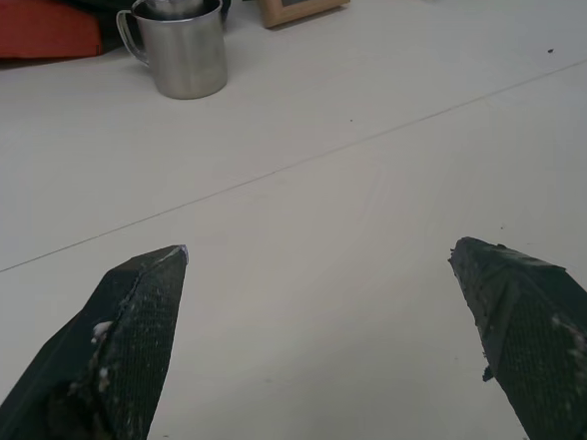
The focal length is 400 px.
Q: Depth estimate for the spot at pixel column 291, row 175, please. I need it in cm. Just the number.
A: 34.1
Q: What is the distance between the camera and the spot at pixel column 514, row 289? I need it in cm. Just the number.
A: 7.6
Q: How far is the spot at pixel column 514, row 289 to the spot at pixel column 553, row 315? I need it in cm. Just the number.
A: 1.1
Q: What distance is the spot at pixel column 71, row 250 from the camera at? I need it in cm. Just the number.
A: 29.2
